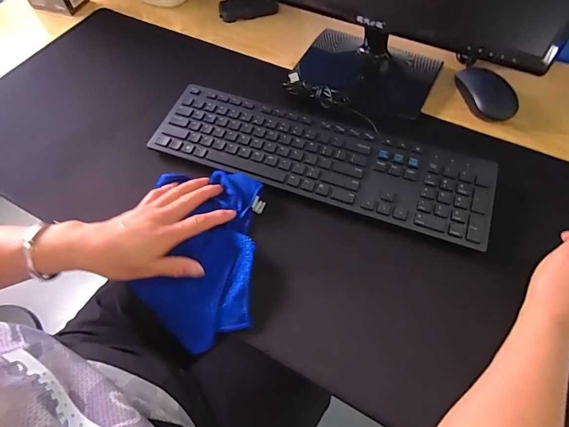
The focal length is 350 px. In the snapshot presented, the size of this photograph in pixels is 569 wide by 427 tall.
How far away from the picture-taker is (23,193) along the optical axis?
18.26 inches

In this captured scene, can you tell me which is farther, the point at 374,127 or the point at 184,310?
the point at 374,127

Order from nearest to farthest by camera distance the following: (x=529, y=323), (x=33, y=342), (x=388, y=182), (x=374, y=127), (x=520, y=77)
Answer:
(x=33, y=342) < (x=529, y=323) < (x=388, y=182) < (x=374, y=127) < (x=520, y=77)

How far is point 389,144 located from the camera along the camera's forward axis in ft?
1.497

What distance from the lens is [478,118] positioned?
0.509 meters

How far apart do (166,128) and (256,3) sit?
1.067 ft

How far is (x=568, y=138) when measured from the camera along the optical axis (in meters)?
0.496

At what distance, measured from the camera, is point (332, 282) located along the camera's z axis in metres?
0.397

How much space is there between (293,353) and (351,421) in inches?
29.92

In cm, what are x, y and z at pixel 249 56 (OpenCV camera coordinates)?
(-6.2, -27.3, 60.0)

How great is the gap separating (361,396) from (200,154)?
0.338m

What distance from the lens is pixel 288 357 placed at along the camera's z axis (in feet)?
1.170

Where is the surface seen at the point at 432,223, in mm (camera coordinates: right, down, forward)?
(170, 12, 404)

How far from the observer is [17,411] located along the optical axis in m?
0.220

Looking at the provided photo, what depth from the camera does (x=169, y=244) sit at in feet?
1.231

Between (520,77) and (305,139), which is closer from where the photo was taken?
(305,139)

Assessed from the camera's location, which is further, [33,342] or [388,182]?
[388,182]

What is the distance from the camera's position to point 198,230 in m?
0.393

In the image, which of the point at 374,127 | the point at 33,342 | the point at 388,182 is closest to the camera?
the point at 33,342

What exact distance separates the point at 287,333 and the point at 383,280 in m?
0.121

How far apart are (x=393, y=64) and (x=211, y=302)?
446mm

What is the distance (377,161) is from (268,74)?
10.35 inches

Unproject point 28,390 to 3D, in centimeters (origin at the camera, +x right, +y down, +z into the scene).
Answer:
(-17.1, 11.8, 23.1)
